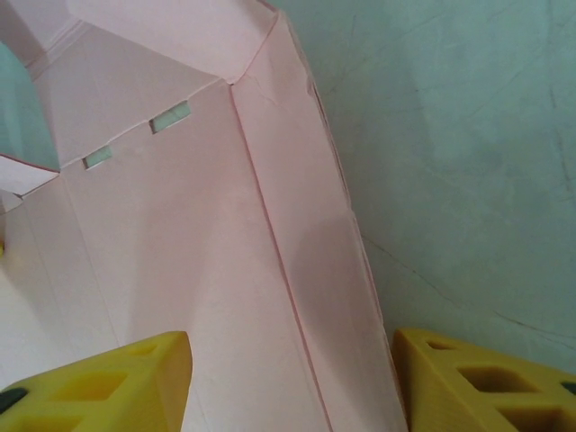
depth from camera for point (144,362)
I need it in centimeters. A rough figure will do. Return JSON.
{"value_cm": 7}
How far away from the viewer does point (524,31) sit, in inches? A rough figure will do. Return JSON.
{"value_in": 3}
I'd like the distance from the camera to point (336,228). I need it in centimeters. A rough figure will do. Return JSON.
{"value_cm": 9}
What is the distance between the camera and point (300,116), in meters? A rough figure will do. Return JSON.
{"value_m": 0.09}
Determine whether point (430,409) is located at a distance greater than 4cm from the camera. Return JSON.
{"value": true}
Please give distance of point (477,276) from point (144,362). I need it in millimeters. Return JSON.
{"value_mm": 78}
